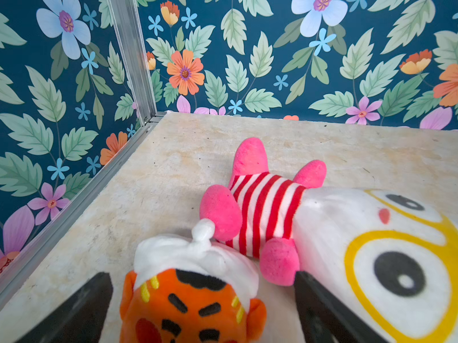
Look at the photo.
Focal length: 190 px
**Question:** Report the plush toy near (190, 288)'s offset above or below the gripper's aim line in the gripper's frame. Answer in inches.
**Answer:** Down: 1.0 in

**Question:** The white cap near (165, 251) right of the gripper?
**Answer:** No

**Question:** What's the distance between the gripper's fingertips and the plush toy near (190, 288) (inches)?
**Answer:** About 1.2 in

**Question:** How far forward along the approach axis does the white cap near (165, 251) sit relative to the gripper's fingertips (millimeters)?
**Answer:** About 35 mm

